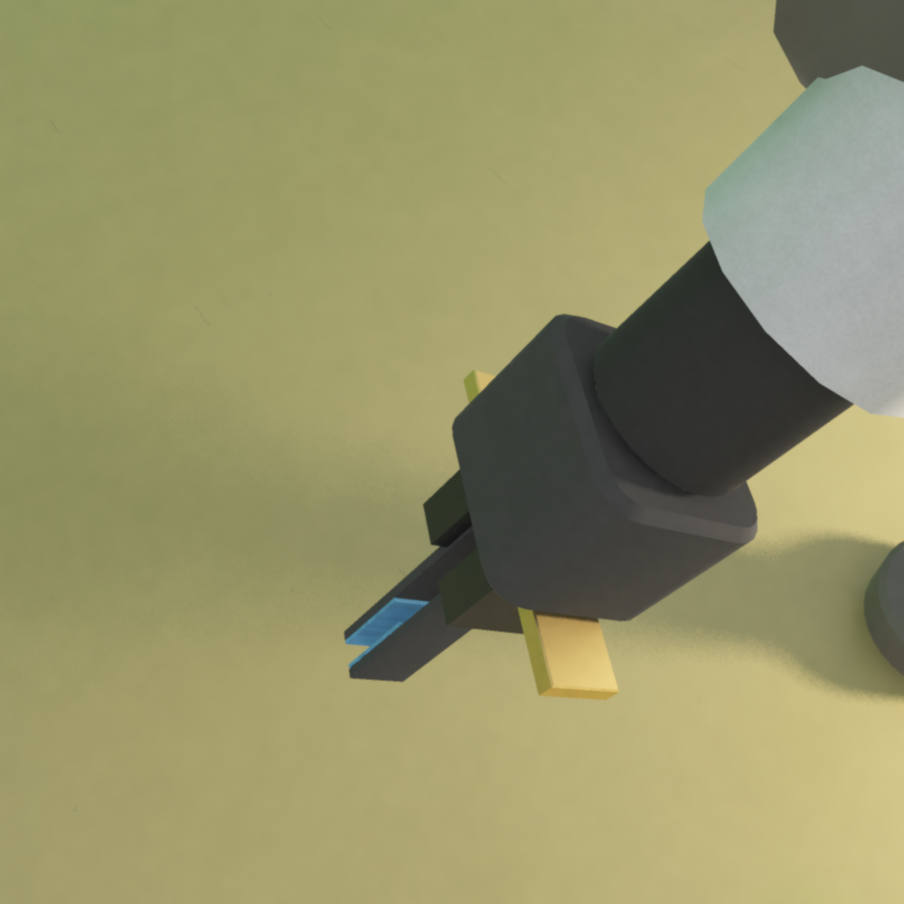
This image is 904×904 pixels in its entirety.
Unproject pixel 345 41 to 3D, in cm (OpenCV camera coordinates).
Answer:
(-11.0, -42.6, 105.6)

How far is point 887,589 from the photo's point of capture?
0.644 metres

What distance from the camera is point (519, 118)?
0.981 m

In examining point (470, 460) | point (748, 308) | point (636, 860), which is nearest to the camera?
point (748, 308)

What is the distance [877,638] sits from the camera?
25.68 inches

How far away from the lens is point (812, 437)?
0.758 metres

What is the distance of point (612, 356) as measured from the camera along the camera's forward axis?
0.226 metres

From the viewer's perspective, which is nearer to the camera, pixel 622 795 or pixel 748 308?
pixel 748 308

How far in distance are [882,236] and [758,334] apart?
32mm

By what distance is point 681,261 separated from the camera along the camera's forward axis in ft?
2.845

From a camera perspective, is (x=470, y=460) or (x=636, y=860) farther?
(x=636, y=860)

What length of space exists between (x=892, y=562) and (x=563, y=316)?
49.6 centimetres

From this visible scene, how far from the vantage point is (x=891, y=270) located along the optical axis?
0.174m

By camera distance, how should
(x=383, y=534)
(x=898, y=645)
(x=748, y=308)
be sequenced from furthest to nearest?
(x=383, y=534) → (x=898, y=645) → (x=748, y=308)

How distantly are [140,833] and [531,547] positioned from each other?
0.453 metres

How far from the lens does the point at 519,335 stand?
816mm

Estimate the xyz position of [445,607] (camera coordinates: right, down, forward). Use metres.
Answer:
(-0.002, 0.042, 0.274)

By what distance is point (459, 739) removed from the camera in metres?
0.622

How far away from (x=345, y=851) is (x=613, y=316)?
46.0 centimetres

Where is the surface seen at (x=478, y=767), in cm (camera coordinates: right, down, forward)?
(1.6, 18.9, 61.2)

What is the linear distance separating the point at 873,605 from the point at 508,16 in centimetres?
73.8

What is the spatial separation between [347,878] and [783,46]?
20.05 inches

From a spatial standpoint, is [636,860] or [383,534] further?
[383,534]
